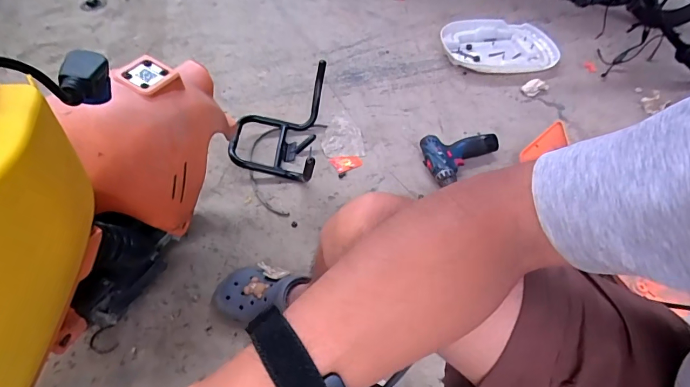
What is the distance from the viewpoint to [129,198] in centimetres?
45.6

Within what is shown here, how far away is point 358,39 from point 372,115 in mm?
417

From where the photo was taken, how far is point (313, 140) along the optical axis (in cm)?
95.5

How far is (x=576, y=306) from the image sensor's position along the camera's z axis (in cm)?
28.2

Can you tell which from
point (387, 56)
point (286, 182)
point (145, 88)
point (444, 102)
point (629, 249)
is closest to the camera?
point (629, 249)

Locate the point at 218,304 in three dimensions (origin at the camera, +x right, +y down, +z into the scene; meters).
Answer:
(-0.214, 0.188, 0.652)

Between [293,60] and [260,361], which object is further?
[293,60]

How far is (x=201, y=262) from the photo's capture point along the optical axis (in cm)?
75.0

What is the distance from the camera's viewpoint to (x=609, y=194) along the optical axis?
7.27 inches

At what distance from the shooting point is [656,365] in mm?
271

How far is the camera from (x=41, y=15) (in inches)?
50.97

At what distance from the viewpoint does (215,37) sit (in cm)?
126.9

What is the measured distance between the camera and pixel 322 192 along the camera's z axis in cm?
88.8

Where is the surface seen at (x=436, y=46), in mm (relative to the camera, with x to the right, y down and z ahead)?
(318, -513, 1337)

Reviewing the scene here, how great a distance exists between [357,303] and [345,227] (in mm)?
99

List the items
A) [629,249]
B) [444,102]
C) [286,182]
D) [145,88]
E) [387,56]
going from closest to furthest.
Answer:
1. [629,249]
2. [145,88]
3. [286,182]
4. [444,102]
5. [387,56]

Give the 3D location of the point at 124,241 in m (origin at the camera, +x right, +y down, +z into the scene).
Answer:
(-0.259, 0.056, 0.453)

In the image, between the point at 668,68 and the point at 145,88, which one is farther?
the point at 668,68

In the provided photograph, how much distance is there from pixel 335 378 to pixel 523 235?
0.126 m

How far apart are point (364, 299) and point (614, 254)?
125 mm

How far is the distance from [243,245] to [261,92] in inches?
20.02

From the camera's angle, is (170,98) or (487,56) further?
(487,56)

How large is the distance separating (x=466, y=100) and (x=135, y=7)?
120.7cm
